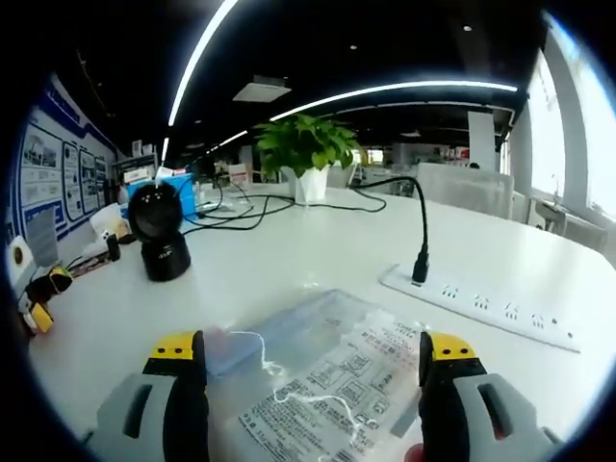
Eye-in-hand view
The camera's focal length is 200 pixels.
Is the point at (186, 95) further back in the scene than the point at (399, 349)? (Y/N) -> Y
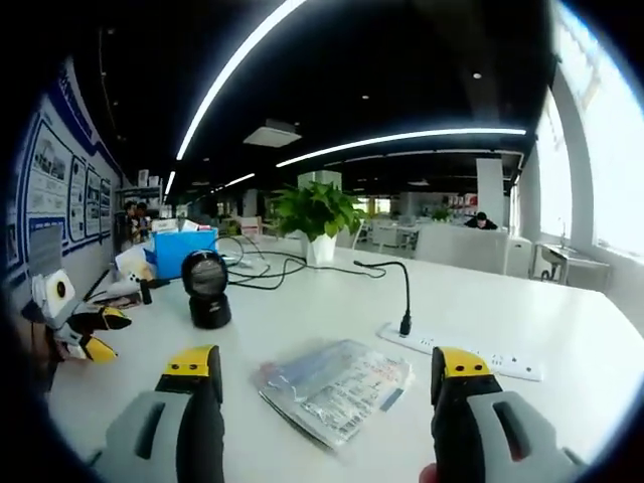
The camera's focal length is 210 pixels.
Is the point at (192, 99) further back in the scene than the point at (215, 134)? (Y/N) -> N
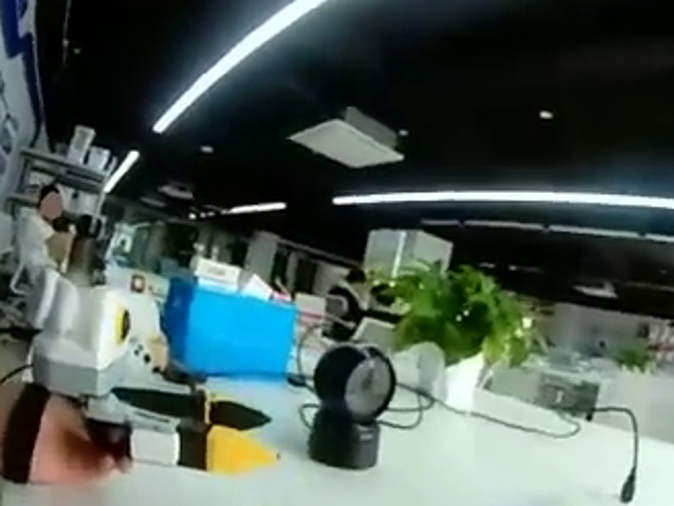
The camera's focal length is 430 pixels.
Is the point at (281, 386) further back in the scene than the point at (156, 113)? (Y/N) -> N
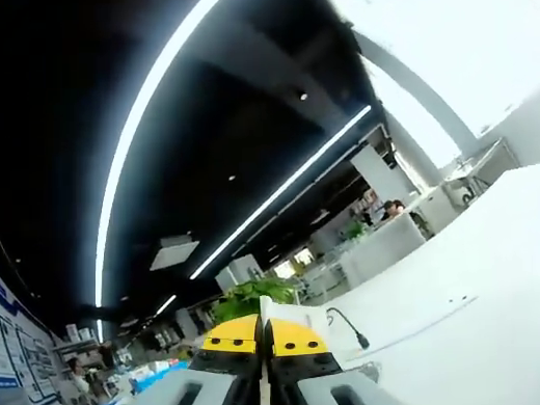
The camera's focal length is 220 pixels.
Is the point at (393, 63) further back in the scene than the point at (346, 80)? (Y/N) -> N
